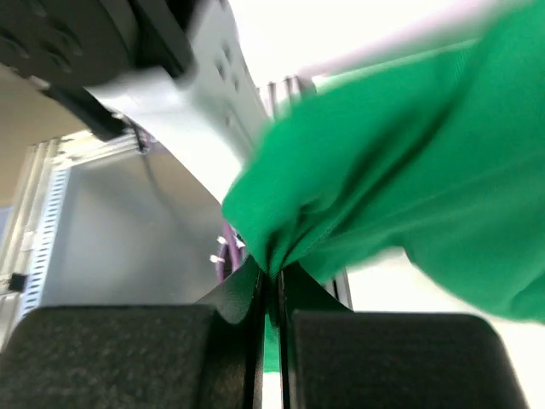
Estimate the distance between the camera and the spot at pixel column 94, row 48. ~11.0 centimeters
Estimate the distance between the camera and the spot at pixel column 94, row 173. ~62.2 centimeters
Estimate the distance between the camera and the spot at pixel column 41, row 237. ~58.6 centimeters
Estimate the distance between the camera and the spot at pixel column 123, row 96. ~15.1 centimeters
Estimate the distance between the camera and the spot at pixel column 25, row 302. ~53.5 centimeters
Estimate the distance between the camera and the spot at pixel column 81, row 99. ~55.0 centimeters
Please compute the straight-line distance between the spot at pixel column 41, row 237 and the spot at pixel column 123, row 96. ~56.8 centimeters
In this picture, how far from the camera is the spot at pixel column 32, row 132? ~73.3 centimeters
